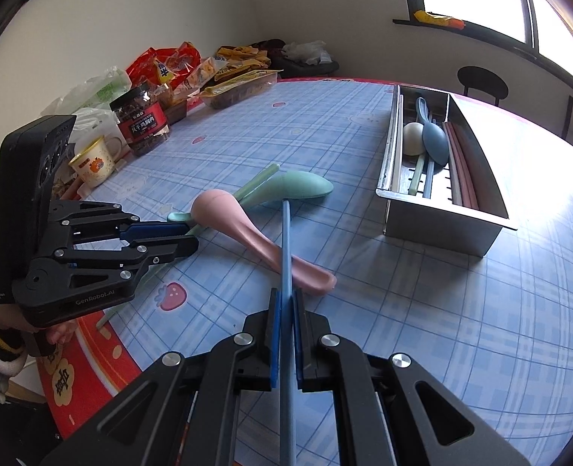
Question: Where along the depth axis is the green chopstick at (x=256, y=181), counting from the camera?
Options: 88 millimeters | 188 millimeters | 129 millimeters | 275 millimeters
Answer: 188 millimeters

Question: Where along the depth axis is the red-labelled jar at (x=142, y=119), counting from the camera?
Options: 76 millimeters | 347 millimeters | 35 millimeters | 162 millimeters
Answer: 347 millimeters

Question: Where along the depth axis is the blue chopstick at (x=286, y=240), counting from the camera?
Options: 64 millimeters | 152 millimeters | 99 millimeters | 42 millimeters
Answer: 152 millimeters

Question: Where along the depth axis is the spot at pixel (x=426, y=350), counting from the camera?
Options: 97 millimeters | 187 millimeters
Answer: 97 millimeters

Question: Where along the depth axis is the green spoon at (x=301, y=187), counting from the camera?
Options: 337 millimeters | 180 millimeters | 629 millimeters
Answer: 180 millimeters

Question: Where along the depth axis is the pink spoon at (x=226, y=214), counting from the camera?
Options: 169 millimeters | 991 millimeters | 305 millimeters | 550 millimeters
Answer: 169 millimeters

